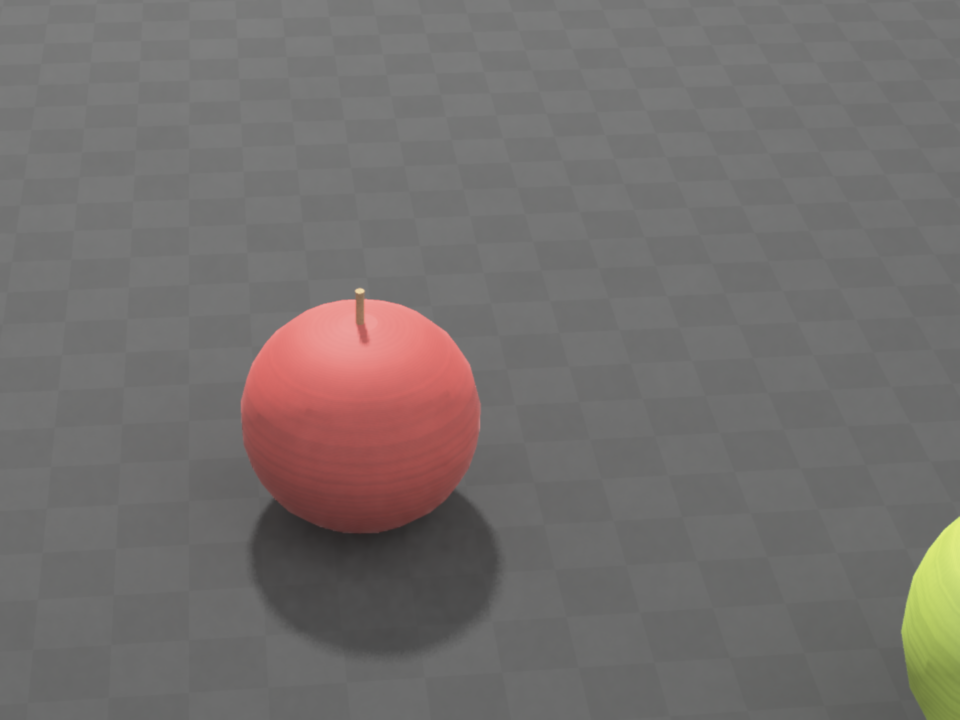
(1) Checking: how far is pixel (429, 356) from my camera right now? Answer in cm. Just the number.
Solution: 54.1
(2) How far is pixel (14, 71) from me, looking through this camera? Answer in cm. Just the number.
Solution: 81.6
(3) Of the two, pixel (436, 243) and pixel (953, 87), which is closest to the camera?
Solution: pixel (436, 243)
(4) I'm checking: pixel (409, 495) further than 30cm from the camera? Write 1 for yes and 0 for no.
Solution: 1
(5) What's the depth of pixel (17, 174) in this frame? Answer in cm. Just the number.
Solution: 74.2
